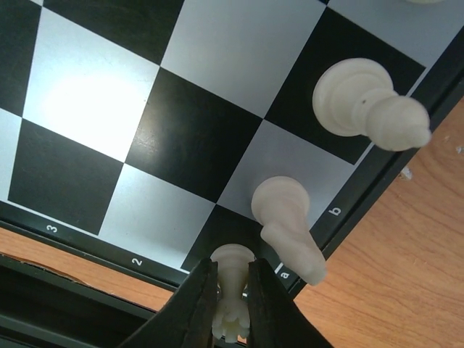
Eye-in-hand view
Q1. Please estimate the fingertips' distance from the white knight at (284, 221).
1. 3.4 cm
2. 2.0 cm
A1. 1

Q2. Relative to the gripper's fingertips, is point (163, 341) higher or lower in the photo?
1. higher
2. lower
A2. 2

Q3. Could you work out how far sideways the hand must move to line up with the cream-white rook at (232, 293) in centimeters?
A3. 0.1 cm to the left

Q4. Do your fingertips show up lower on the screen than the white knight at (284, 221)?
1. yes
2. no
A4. 1

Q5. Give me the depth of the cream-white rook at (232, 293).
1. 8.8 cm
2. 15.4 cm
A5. 1

